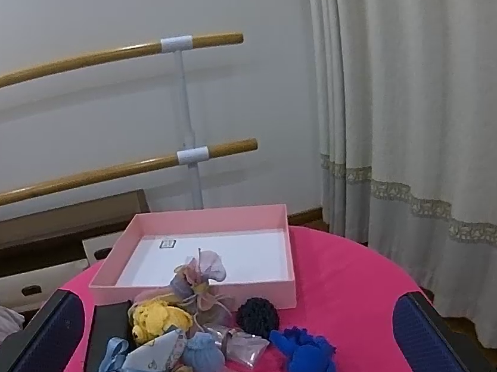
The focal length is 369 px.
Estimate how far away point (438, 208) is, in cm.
126.7
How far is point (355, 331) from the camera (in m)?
0.411
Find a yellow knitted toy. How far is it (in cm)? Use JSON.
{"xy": [159, 320], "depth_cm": 38.4}
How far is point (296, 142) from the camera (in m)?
2.026
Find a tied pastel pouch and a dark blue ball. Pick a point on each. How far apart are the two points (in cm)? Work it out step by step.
Tied pastel pouch: at (201, 280), depth ≈ 43.4 cm
Dark blue ball: at (256, 314), depth ≈ 43.1 cm
Gap across the image ≈ 7.8 cm
Depth gap = 43.4 − 43.1 = 0.3 cm
Straight-line distance = √(gap across the image² + depth gap²) = √(7.8² + 0.3²) = 7.8 cm
